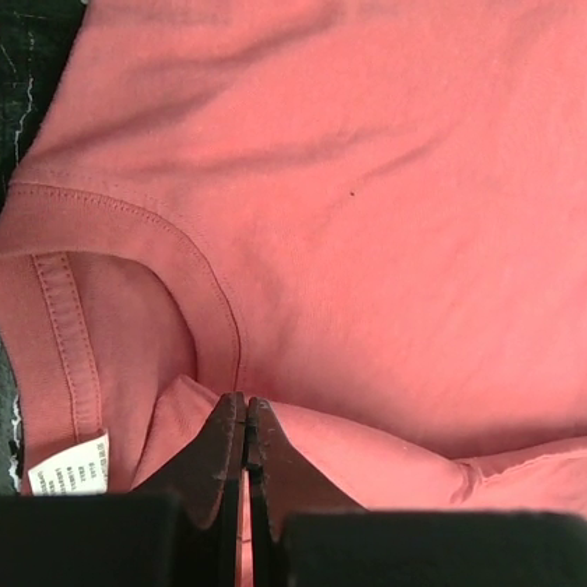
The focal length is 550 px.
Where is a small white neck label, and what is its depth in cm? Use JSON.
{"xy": [69, 464], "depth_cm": 20.7}
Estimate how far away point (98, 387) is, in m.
0.207
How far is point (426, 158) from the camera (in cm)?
26.8
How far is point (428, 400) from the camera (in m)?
0.329
